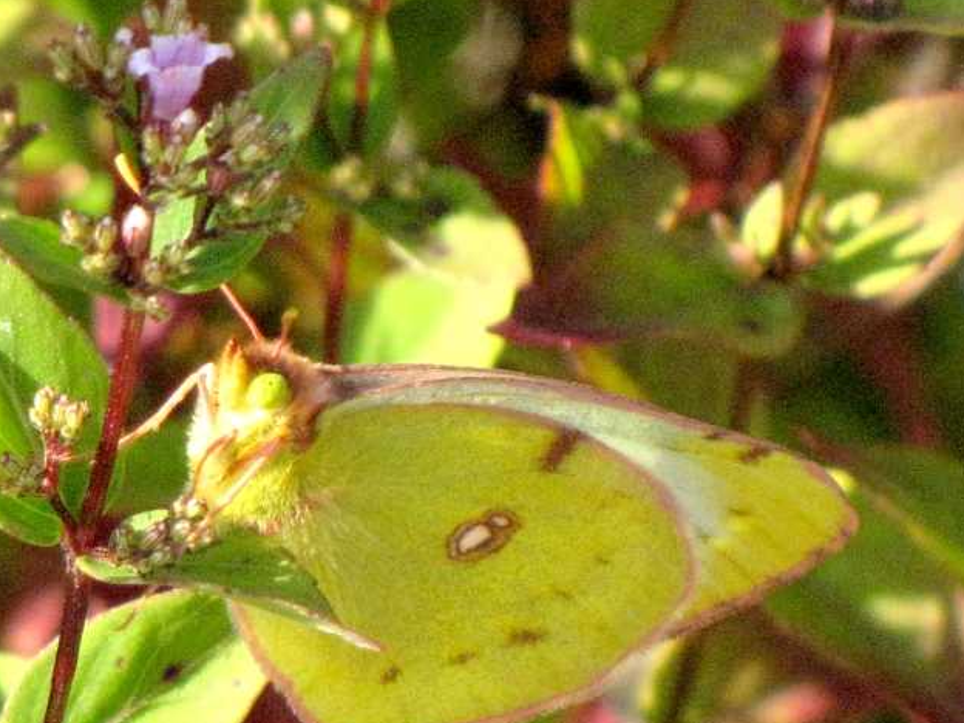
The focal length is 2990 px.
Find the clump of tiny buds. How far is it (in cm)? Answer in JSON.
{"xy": [172, 150], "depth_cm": 12.4}
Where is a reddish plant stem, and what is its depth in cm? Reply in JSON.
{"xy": [74, 572], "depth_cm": 12.7}
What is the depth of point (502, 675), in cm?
14.9
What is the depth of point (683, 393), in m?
0.17
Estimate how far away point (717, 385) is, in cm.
17.0
